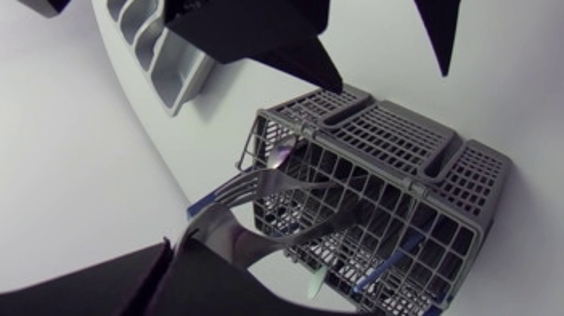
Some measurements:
Input: How far away does the surface at <182, 284> sit from the point where this was shot? In centimetres, please.
Output: Approx. 6.6 centimetres.
Input: Let me know the depth of the surface at <425, 281>. In centimetres, please.
Output: Approx. 24.5 centimetres.
Input: Tell me the distance from the viewpoint to the surface at <113, 209>. In centimetres, please.
Output: Approx. 73.6 centimetres.
Input: How far would I have to move to get from the surface at <98, 77> to the surface at <113, 209> in a straight line? In centimetres, please.
Output: Approx. 38.3 centimetres.
Input: From the surface at <429, 257>, how far is the surface at <182, 284>? In centimetres, please.
Output: Approx. 22.6 centimetres.
Input: Which one is more in the foreground, the surface at <214, 305> or the surface at <429, 257>?
Output: The surface at <214, 305>.
